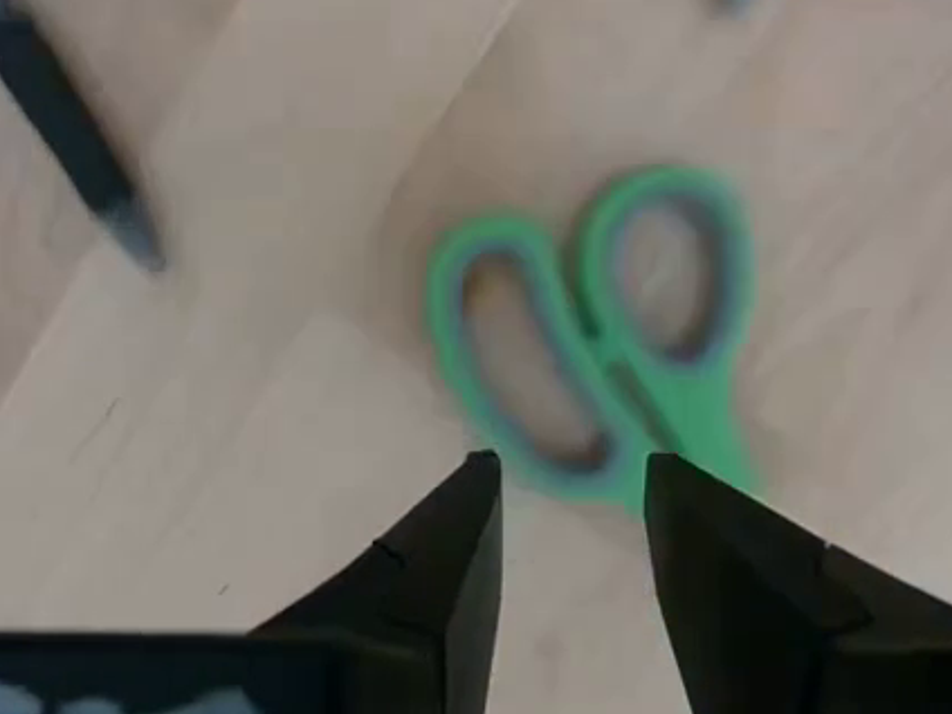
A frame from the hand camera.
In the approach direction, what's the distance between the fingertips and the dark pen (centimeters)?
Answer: roughly 5.9 cm
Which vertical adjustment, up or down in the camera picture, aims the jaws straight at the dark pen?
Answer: up
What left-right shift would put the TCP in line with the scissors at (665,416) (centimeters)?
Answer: right by 2.8 cm
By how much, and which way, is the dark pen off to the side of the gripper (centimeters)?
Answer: left by 10.6 cm
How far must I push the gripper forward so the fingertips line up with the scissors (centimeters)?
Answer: roughly 6.0 cm
